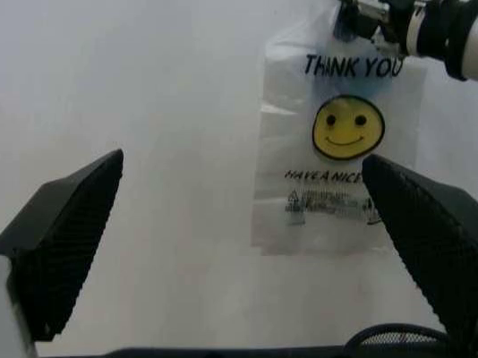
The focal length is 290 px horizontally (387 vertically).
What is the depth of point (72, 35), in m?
0.46
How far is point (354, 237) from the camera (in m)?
0.53
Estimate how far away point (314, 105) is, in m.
0.48
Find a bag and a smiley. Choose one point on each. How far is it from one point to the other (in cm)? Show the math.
Bag: pixel (340, 102), depth ≈ 48.2 cm
Smiley: pixel (348, 124), depth ≈ 48.8 cm
Offset across the image ≈ 3.2 cm
Depth offset = 48.8 - 48.2 = 0.6 cm
Straight-line distance = √(offset across the image² + depth offset²) = √(3.2² + 0.6²) = 3.3 cm
